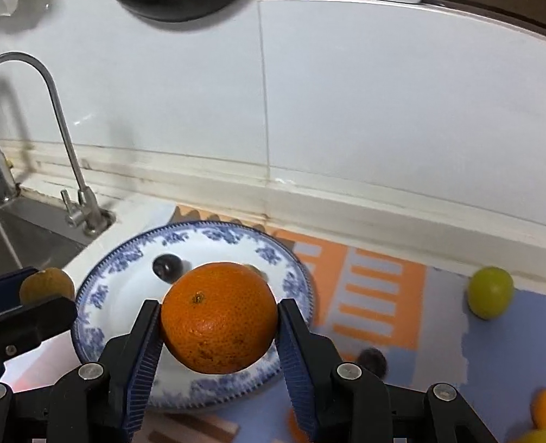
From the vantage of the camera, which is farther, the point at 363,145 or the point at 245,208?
the point at 245,208

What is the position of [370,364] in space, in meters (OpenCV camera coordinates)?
(0.074, 0.102, 0.221)

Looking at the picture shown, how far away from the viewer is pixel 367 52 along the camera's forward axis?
0.268m

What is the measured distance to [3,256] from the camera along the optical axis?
0.366 meters

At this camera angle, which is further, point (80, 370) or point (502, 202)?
point (502, 202)

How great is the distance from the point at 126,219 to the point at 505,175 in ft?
1.473

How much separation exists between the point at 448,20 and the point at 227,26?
8.40 inches

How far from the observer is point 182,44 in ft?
1.049

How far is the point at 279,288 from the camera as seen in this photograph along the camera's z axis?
300 mm

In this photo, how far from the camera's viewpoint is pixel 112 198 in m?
0.448

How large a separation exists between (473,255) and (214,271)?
324 mm

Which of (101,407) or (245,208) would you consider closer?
(101,407)

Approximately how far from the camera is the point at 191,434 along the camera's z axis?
193mm

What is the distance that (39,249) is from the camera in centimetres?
37.8

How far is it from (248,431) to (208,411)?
1.30 inches

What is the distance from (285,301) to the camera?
0.113 meters

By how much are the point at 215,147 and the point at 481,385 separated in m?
0.374

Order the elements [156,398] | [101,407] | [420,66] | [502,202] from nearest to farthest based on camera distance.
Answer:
[101,407] → [156,398] → [420,66] → [502,202]

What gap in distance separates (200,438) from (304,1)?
1.195 feet

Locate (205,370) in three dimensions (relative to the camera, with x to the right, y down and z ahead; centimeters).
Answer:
(-2.0, 4.9, 10.0)

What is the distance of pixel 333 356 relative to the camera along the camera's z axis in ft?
0.283

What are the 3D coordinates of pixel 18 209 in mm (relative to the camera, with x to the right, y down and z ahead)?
(-436, -20, 457)

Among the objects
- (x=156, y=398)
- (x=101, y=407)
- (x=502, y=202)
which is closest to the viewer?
(x=101, y=407)
